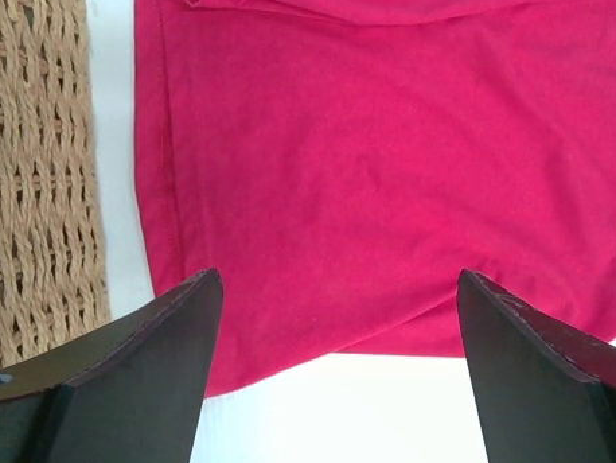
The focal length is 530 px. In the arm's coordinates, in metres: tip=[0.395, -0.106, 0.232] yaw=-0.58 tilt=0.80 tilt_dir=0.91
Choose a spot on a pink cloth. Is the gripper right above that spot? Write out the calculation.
Pink cloth: at (396, 96)
Where the gripper would land: (318, 216)
Gap right in the picture ≈ 0.054 m
Gap up in the picture ≈ 0.081 m
Picture right, in the arm's axes = (cos(yaw), sin(yaw)) = (cos(-0.58), sin(-0.58)) = (0.836, -0.548)
Picture up, in the arm's axes = (-sin(yaw), cos(yaw)) = (0.548, 0.836)
Move = gap right * picture right + gap up * picture up = 0.054 * (0.836, -0.548) + 0.081 * (0.548, 0.836) = (0.090, 0.038) m
Target = tip + move = (0.395, -0.106) + (0.090, 0.038) = (0.485, -0.068) m
Length of the move = sqrt(0.090^2 + 0.038^2) = 0.098 m
Lined up (within 0.02 m)? 0.098 >= 0.02, so no
